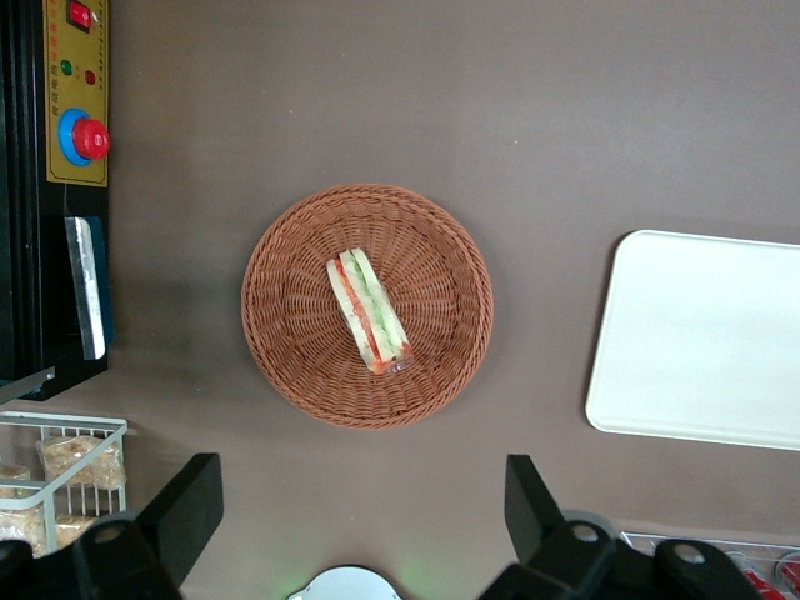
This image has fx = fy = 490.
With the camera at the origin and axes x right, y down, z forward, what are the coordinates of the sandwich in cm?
(-2.3, 3.6, 50.8)
